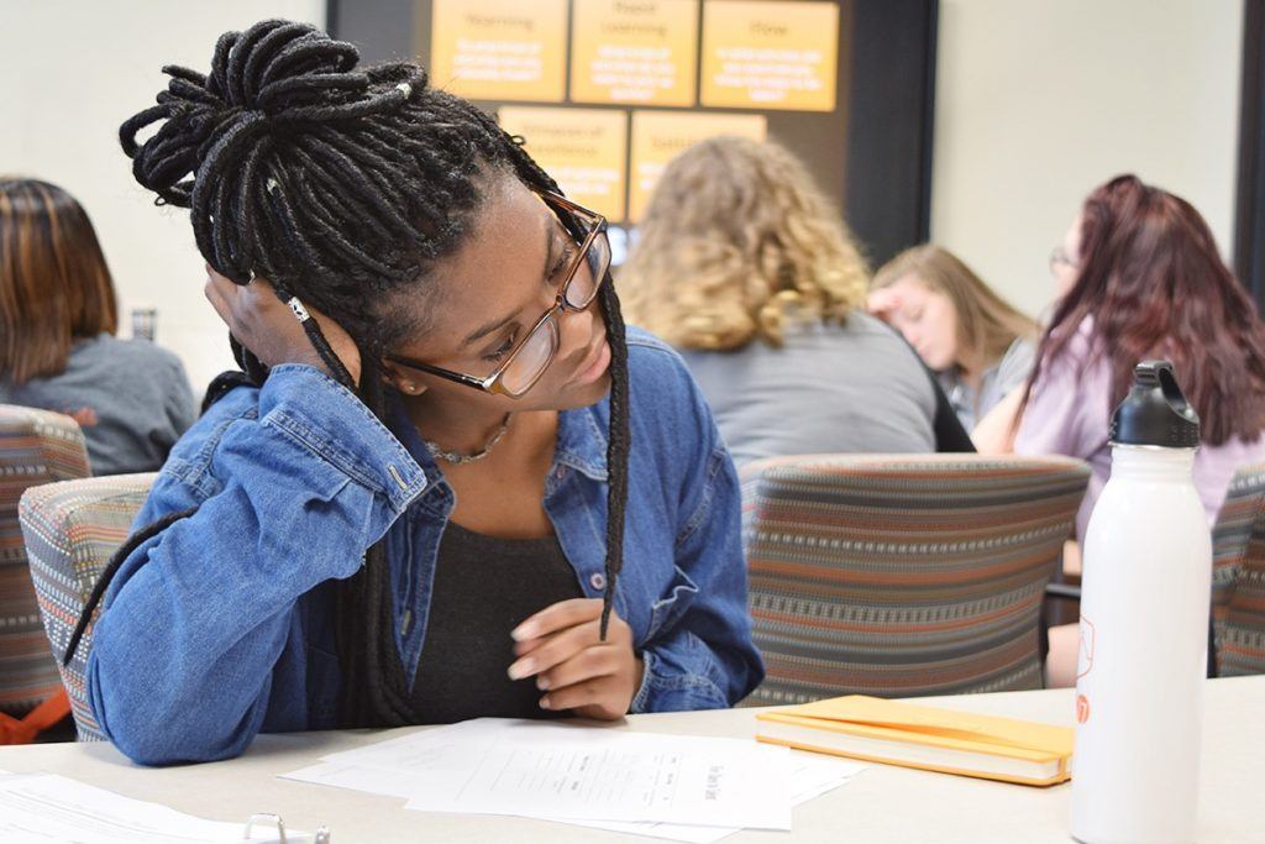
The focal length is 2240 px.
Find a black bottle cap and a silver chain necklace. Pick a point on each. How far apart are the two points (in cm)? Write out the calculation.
Black bottle cap: at (1155, 412), depth ≈ 117.5 cm
Silver chain necklace: at (470, 457), depth ≈ 163.5 cm
Offset across the image ≈ 39.4 cm
Depth offset = 163.5 - 117.5 = 46.0 cm
Straight-line distance = sqrt(offset across the image^2 + depth offset^2) = sqrt(39.4^2 + 46.0^2) = 60.6 cm
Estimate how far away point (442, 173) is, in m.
1.48
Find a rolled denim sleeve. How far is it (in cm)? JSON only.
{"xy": [240, 564], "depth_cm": 140.1}
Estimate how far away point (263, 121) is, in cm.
142.7
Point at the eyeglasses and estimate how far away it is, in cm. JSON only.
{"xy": [547, 321], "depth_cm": 152.3}
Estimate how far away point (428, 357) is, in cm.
154.9
